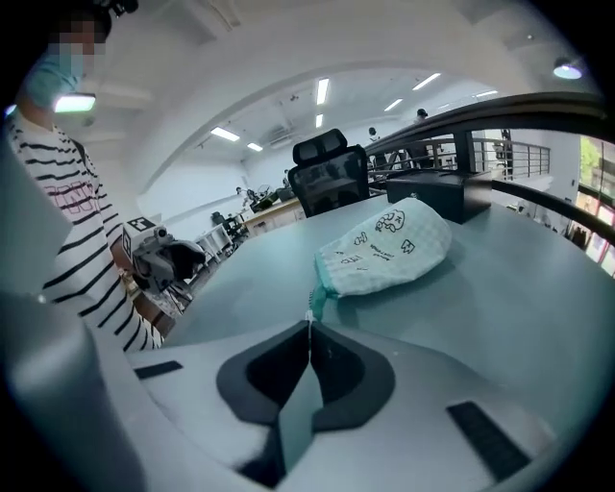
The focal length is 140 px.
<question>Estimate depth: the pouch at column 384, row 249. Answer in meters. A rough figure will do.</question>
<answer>0.18 meters, roughly.</answer>
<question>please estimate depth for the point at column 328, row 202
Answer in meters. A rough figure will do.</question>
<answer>It's 0.94 meters away.</answer>
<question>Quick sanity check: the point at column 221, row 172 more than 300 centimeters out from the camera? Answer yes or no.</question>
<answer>Yes.</answer>
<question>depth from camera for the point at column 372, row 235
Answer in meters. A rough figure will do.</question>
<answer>Approximately 0.20 meters.</answer>
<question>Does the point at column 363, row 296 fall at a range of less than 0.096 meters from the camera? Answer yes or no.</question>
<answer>No.</answer>
